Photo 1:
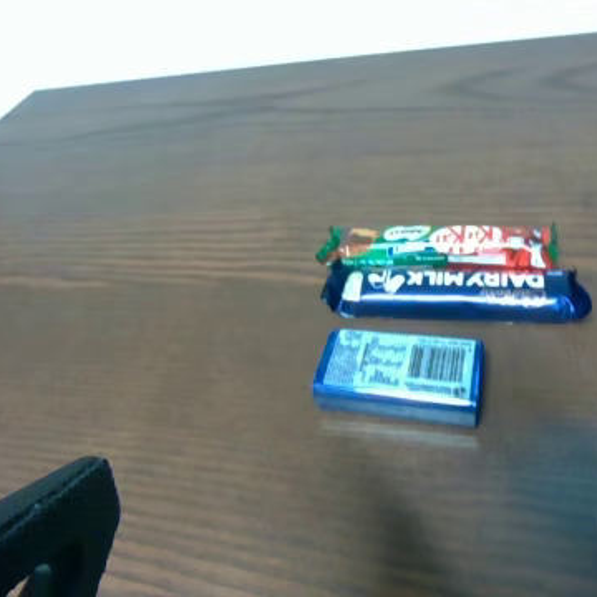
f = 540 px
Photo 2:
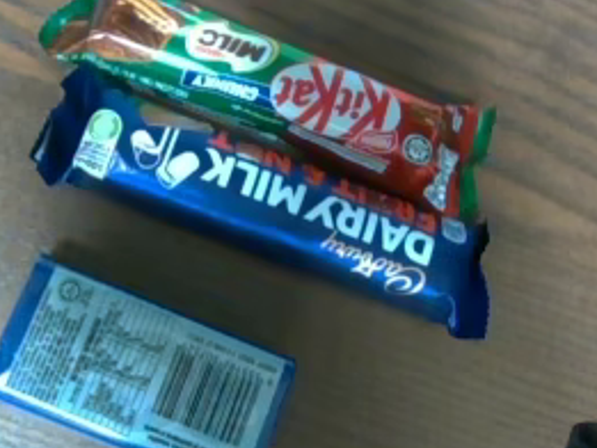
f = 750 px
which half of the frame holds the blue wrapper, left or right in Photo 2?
left

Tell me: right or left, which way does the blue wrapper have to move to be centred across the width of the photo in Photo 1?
left

